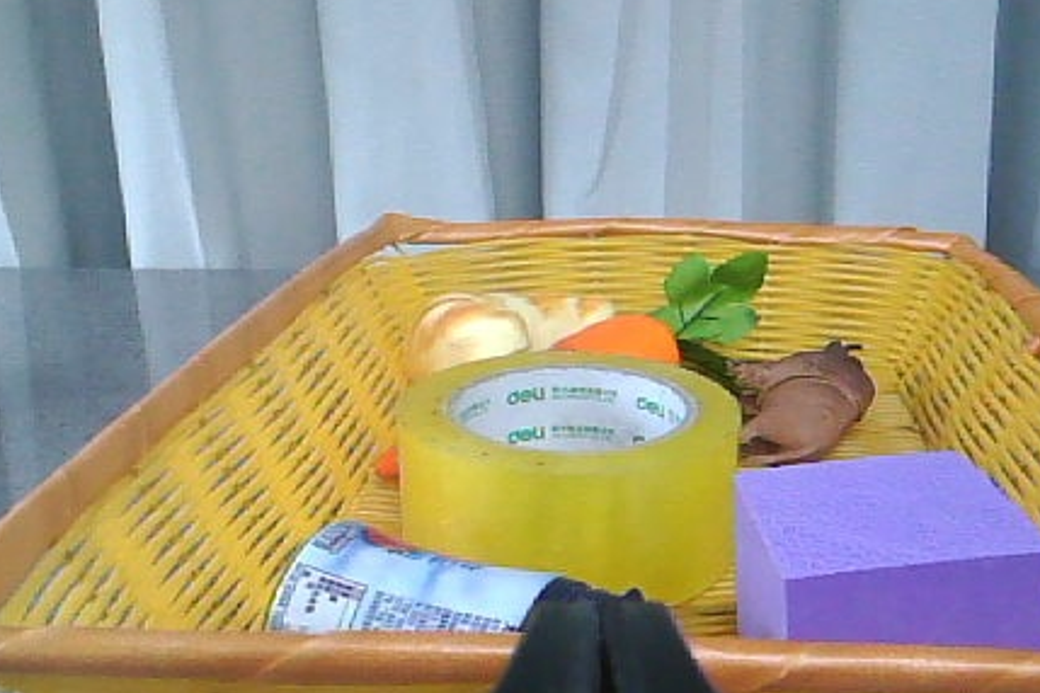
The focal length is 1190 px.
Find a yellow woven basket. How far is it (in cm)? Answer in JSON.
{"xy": [149, 522], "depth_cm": 31.0}
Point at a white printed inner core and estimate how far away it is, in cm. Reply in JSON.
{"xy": [573, 410], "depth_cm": 41.8}
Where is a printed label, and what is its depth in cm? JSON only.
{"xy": [408, 582], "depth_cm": 27.7}
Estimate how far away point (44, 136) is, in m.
0.75
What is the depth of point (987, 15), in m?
0.68
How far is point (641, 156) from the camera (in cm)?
72.8
